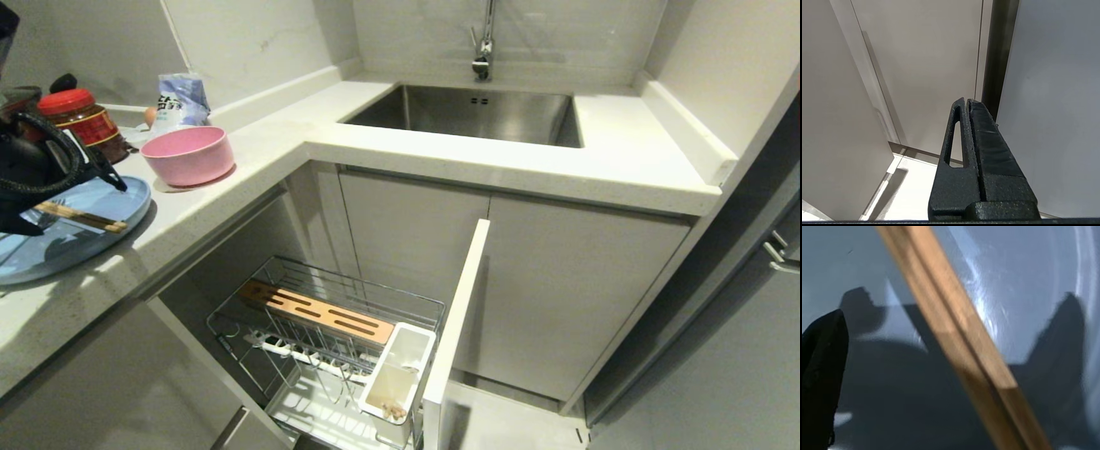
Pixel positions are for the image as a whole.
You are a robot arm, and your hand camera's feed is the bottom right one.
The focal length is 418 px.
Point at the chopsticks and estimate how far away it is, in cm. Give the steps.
Position in the image: (947, 318)
Endpoints: (936, 340), (979, 317)
Apparent size = √((979 - 936)² + (340 - 317)²) = 49 px
Actual size ≈ 1.6 cm
Depth = focal length · actual size / apparent size = 418 · 1.6 / 49 = 13.6 cm
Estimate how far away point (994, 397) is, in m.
0.140
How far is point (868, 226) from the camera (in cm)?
16.3
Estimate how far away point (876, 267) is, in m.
0.164
